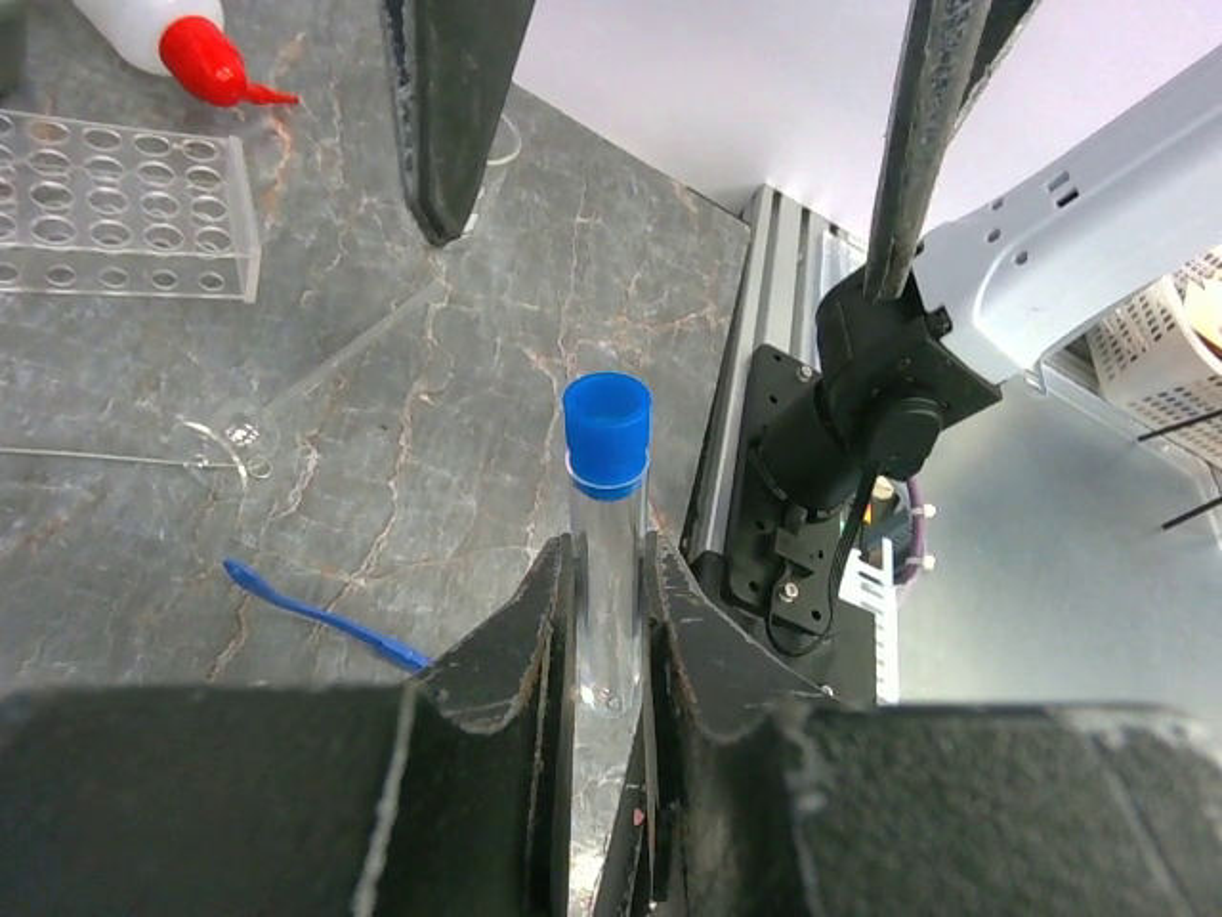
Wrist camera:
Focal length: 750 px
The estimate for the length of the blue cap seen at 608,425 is 0.019 meters.
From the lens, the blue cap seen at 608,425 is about 0.102 meters away.
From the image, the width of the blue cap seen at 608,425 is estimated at 0.012 meters.
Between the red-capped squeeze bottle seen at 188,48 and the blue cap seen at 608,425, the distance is 0.398 meters.
